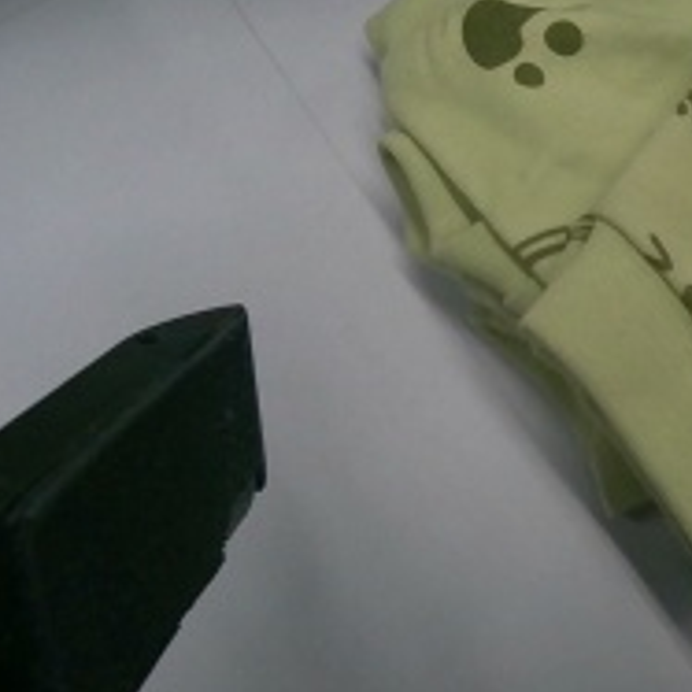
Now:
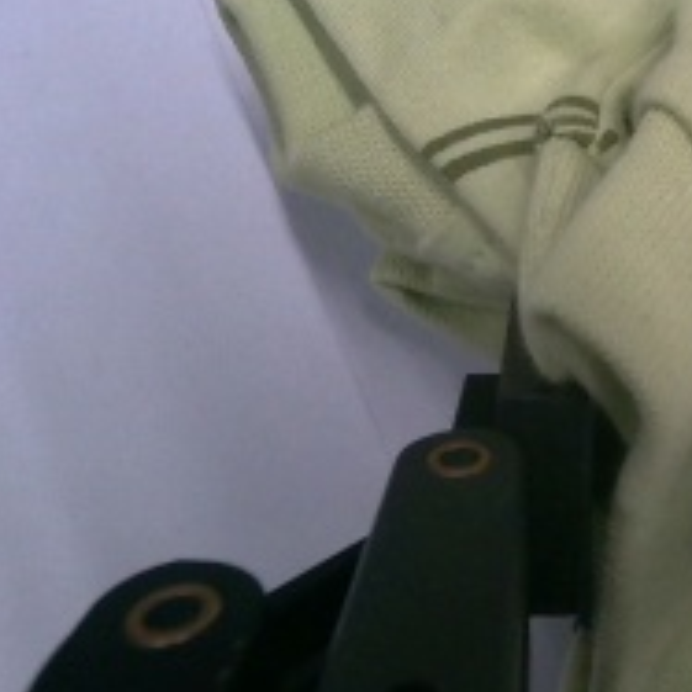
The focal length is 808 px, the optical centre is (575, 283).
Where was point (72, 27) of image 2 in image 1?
[266, 211]
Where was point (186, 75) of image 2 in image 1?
[351, 228]
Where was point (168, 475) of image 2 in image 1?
[391, 495]
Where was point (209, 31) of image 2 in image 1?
[360, 196]
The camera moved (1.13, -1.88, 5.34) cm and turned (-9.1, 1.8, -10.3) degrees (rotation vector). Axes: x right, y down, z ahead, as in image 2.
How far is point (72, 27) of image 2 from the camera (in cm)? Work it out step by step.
Match in image 1: (266, 211)
Lens distortion: small
Without the rotation = (266, 211) rotated by (9.1, -1.8, 10.3) degrees = (256, 18)
Shift in x = 256 - 72 = 184 px
Pixels from centre = 256 - 575 = -319 px
Depth = (focal length × move right - pixels from centre × move ahead) / shift = (808 × 1.13 - (-319) × 5.34) / 184 = (913.04 - (-1703.46)) / 184 = 2616.5 / 184 = 14.2 cm
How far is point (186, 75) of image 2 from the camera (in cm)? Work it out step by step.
Match in image 1: (351, 228)
Lens distortion: small
Without the rotation = (351, 228) rotated by (9.1, -1.8, 10.3) degrees = (343, 53)
Shift in x = 343 - 186 = 157 px
Pixels from centre = 343 - 575 = -232 px
Depth = (focal length × move right - pixels from centre × move ahead) / shift = (808 × 1.13 - (-232) × 5.34) / 157 = (913.04 - (-1238.88)) / 157 = 2151.92 / 157 = 13.7 cm
